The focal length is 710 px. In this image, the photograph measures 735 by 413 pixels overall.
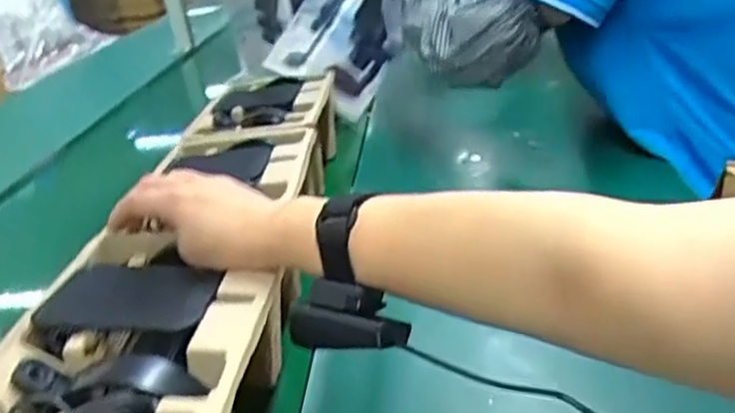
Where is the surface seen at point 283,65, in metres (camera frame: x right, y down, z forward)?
(-0.133, -0.223, 1.123)

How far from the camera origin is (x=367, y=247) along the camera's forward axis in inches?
15.72

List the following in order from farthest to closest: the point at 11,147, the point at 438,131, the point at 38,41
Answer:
the point at 38,41 → the point at 11,147 → the point at 438,131

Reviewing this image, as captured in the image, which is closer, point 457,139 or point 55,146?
point 457,139

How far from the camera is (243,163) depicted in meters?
0.670

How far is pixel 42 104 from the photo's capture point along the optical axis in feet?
6.708

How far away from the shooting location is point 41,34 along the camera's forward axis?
2.646 meters

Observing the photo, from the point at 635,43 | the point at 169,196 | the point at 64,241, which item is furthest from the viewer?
the point at 64,241

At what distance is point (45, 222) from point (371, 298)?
2.137 metres

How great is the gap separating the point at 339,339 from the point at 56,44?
2646 mm

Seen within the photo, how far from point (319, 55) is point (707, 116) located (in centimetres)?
54.1

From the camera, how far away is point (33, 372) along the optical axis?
394 mm

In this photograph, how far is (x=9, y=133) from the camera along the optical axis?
80.95 inches

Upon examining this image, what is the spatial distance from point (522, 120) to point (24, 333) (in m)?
0.742

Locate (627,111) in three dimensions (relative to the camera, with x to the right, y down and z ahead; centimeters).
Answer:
(28.4, -10.4, 77.6)

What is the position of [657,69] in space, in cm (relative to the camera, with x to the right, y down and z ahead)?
(31.4, -14.9, 77.1)

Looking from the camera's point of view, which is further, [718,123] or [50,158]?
[50,158]

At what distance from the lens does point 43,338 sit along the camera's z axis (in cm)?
43.0

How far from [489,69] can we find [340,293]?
494mm

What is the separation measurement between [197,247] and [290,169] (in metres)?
0.170

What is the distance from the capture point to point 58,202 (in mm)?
2252

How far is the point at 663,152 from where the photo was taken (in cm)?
79.0

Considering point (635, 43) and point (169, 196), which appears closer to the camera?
point (169, 196)
